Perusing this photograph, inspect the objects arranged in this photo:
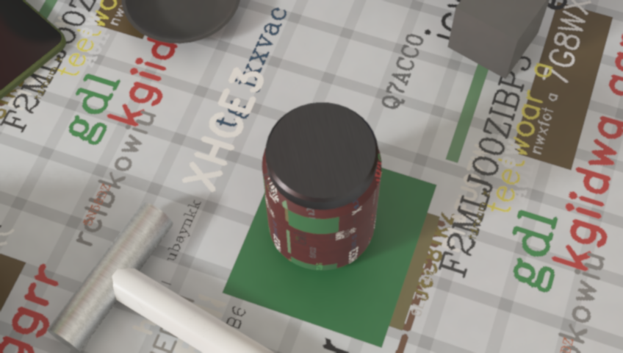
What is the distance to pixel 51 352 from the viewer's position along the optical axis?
2.222 feet

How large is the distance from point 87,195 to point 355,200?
0.224 m

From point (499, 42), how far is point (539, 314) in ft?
0.670

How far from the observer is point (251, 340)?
2.164 feet

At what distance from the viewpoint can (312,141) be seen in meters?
0.618

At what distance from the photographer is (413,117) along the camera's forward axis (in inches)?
29.82

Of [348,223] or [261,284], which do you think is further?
[261,284]

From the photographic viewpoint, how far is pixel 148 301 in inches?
26.27

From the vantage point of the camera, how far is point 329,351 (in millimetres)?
676

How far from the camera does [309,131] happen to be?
0.621m

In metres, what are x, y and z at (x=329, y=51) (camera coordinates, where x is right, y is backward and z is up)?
(0.014, -0.785, 0.100)

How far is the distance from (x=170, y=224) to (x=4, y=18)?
0.235 metres

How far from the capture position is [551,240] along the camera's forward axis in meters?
0.711

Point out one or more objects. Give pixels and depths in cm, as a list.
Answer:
- hammer [142,295]: 66.8 cm

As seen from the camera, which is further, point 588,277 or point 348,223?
point 588,277

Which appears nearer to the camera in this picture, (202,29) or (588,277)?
(588,277)

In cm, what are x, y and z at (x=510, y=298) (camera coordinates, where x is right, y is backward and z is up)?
(13.9, -69.2, -8.6)

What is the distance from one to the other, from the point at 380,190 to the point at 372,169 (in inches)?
4.80
